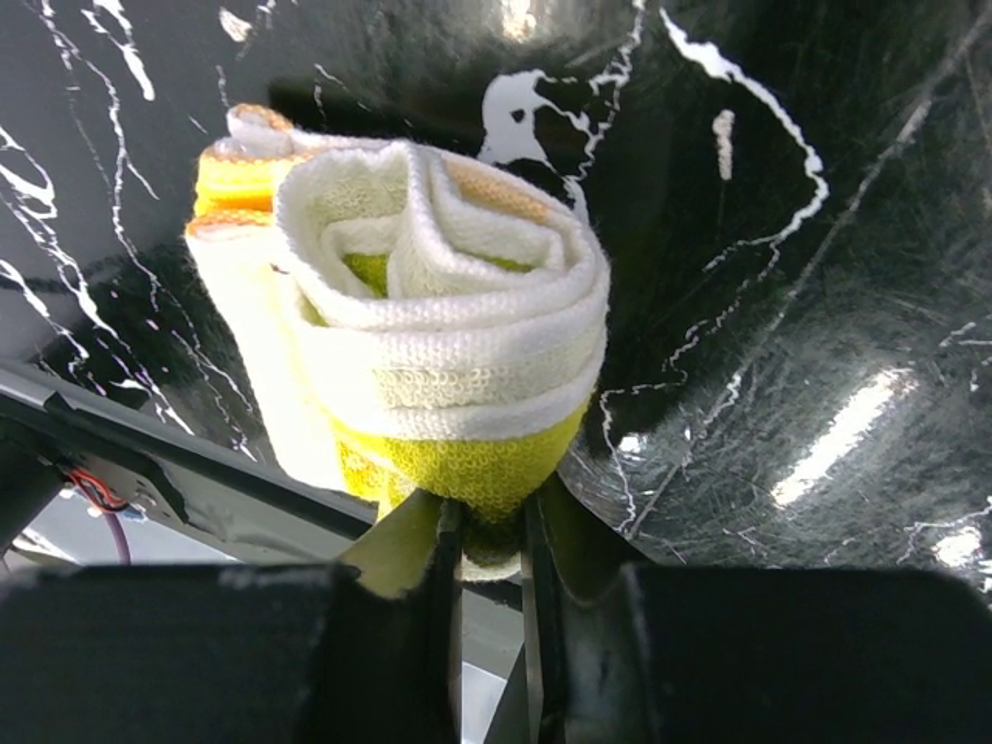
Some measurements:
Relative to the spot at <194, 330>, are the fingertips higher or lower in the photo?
Lower.
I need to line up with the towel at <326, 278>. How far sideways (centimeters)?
2.6 cm left.
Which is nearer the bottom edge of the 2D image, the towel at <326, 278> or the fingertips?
The fingertips.
